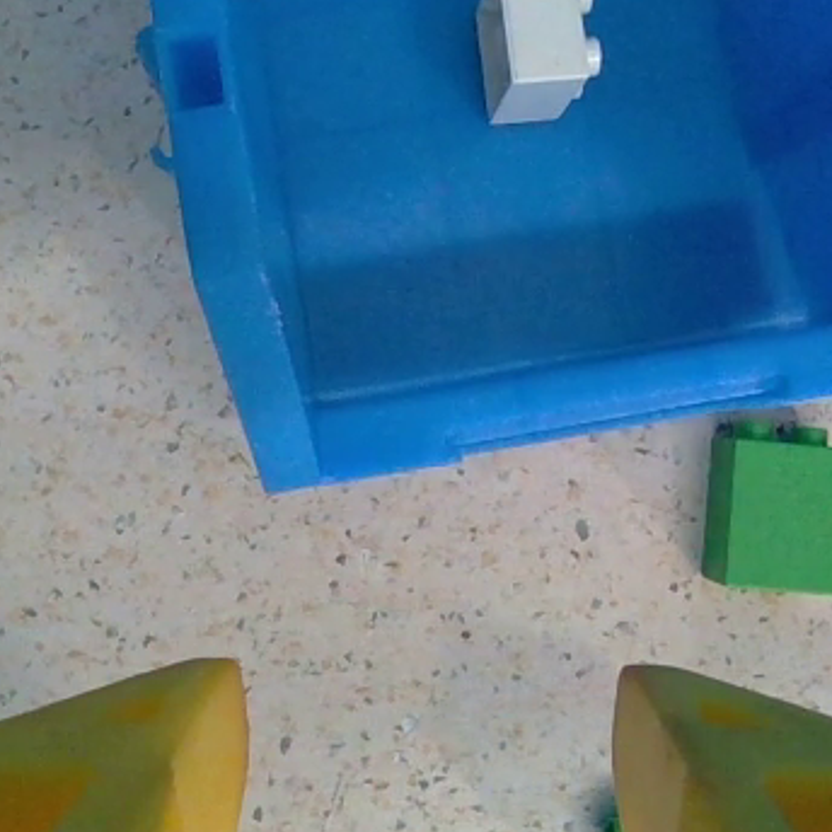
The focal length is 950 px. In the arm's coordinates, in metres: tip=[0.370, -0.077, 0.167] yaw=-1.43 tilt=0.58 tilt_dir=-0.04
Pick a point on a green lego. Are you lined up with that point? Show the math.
Green lego: at (775, 509)
Going straight down, the gripper lands at: (365, 555)
Error right in the image ≈ 0.104 m
Error up in the image ≈ 0.013 m
Image right, in the arm's axes = (cos(yaw), sin(yaw)) = (cos(-1.43), sin(-1.43)) = (0.140, -0.990)
Image up, in the arm's axes = (-sin(yaw), cos(yaw)) = (0.990, 0.140)
Move = error right · image right + error up · image up = 0.104 · (0.140, -0.990) + 0.013 · (0.990, 0.140) = (0.027, -0.101) m
New position = tip + move = (0.370, -0.077) + (0.027, -0.101) = (0.397, -0.178) m
Distance to move = √(0.027² + (-0.101)²) = 0.105 m
Lined up (within 0.02 m)? 0.105 ≥ 0.02, so no
